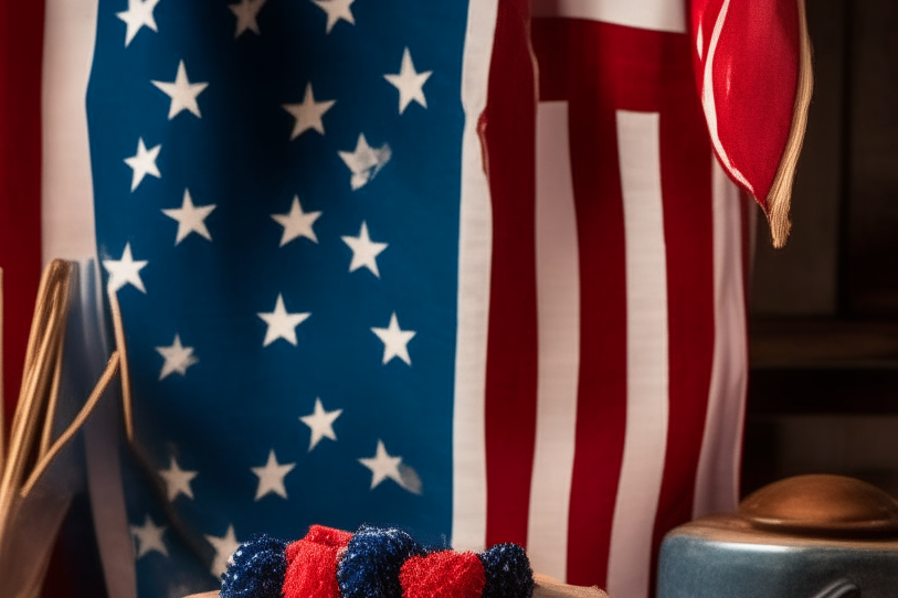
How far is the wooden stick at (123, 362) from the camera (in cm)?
200.2
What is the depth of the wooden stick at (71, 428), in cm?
195.2
